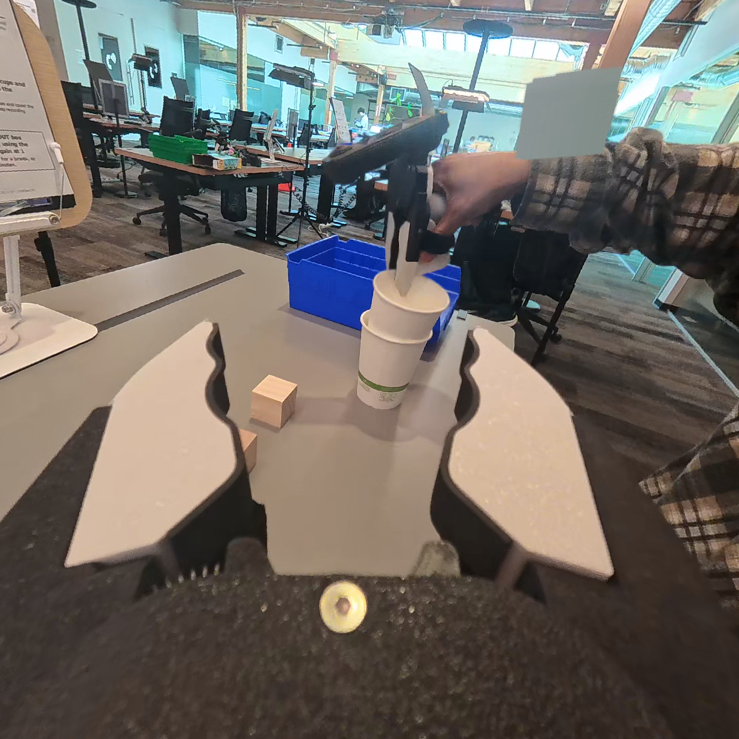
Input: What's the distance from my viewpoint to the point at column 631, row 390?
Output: 226.4 cm.
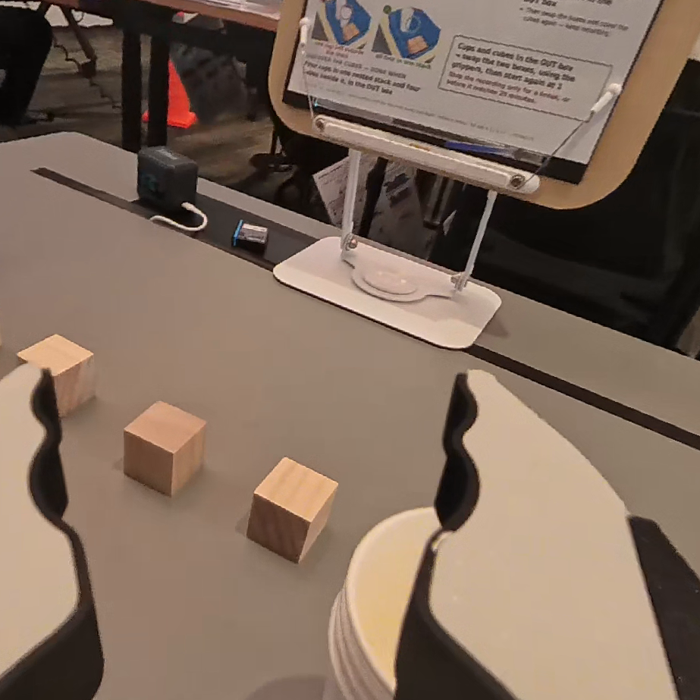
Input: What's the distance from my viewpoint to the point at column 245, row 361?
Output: 52.4 cm.
